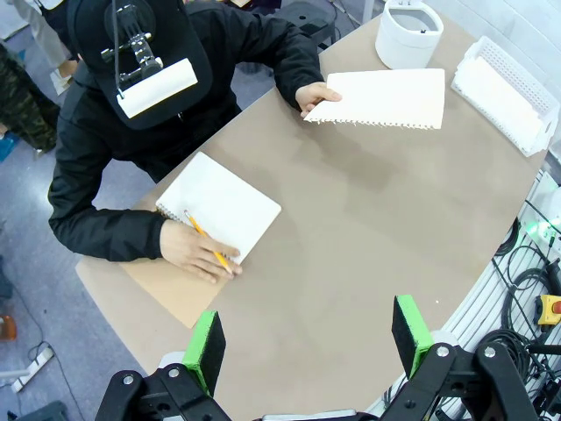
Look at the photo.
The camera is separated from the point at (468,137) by 0.625 m.
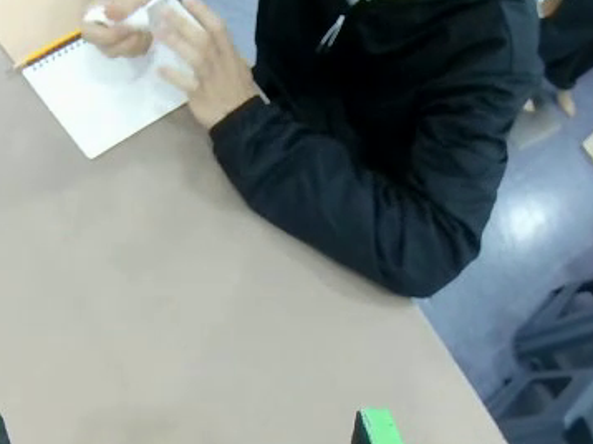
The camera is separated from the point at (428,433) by 0.581 m.
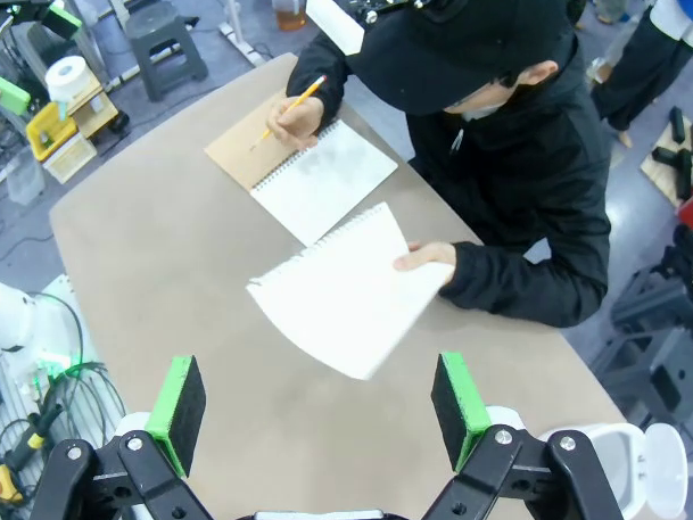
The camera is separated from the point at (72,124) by 1.542 m.
